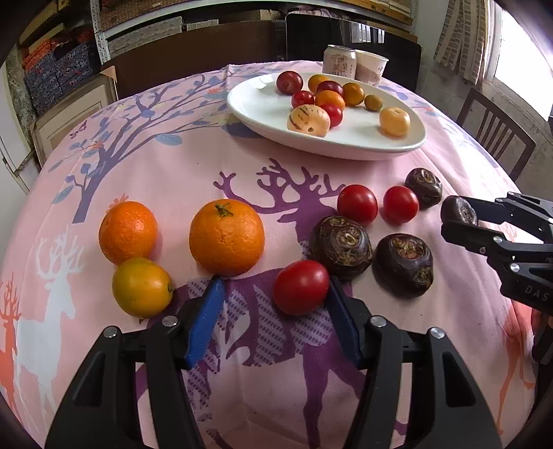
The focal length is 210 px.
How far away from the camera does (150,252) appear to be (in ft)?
0.405

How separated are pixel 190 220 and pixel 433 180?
218 mm

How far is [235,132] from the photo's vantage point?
224 mm

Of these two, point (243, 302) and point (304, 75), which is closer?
point (243, 302)

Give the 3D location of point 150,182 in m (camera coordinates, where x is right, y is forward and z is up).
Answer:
(-0.118, 0.176, 0.043)

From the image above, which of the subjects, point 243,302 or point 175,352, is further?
point 243,302

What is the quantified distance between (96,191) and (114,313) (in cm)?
15.0

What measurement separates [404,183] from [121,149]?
1.119ft

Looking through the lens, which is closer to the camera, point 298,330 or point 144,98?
point 298,330

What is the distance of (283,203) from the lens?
0.529 feet

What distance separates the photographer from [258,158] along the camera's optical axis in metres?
0.193

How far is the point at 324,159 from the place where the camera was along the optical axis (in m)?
0.194

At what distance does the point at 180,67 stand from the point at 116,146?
0.855 meters

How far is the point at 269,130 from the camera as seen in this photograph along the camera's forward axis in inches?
6.52

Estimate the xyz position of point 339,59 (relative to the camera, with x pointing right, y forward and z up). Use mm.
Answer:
(116, 277, 298)

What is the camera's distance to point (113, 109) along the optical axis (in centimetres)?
31.9

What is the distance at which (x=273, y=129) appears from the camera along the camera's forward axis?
0.163 metres

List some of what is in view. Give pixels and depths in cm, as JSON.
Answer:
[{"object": "red tomato", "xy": [301, 287], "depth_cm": 10.1}, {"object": "yellow citrus", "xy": [142, 287], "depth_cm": 9.4}]
